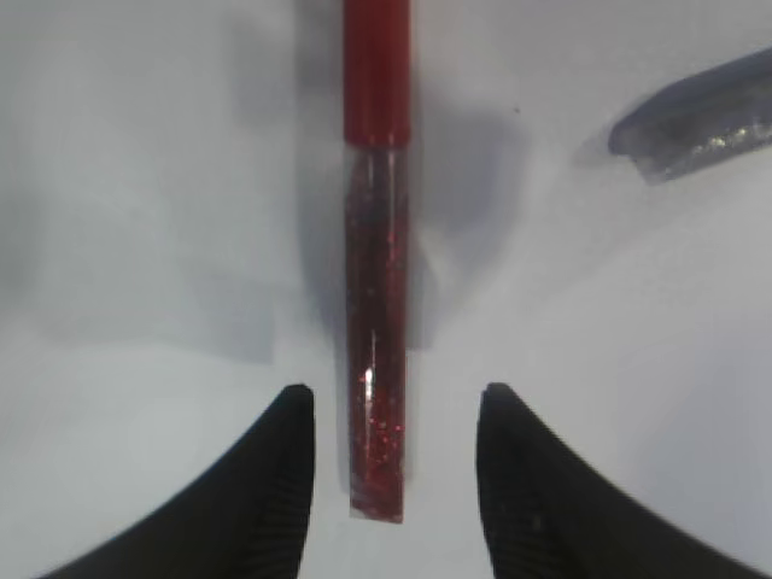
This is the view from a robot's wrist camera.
1. How far should the hand move laterally to line up with the red colored glue pen at x=376, y=27? Reply in plain English.
0.004 meters to the left.
2. how much further forward from the jaw tips to the red colored glue pen at x=376, y=27
Reply in plain English.
I'd say 0.019 meters.
3. How far should the fingers shift up or down, in the wrist frame, to be in line with the red colored glue pen at x=376, y=27? Reply in plain English.
Just 0.075 meters up.
